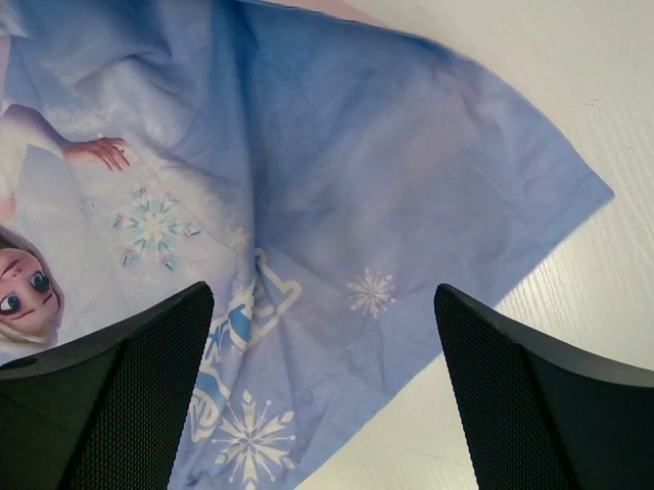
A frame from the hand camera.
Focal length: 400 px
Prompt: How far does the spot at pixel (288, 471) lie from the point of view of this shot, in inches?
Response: 11.8 inches or so.

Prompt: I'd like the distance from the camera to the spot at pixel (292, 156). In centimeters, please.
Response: Depth: 26.2 centimeters.

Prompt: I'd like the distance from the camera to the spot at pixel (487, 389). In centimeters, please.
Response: Looks like 10.2 centimeters.

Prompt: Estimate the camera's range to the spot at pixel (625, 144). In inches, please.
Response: Maybe 9.6 inches.

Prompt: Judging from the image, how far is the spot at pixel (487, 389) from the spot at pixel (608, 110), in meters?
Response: 0.226 meters

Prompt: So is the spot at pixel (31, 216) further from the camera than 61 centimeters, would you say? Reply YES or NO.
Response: NO

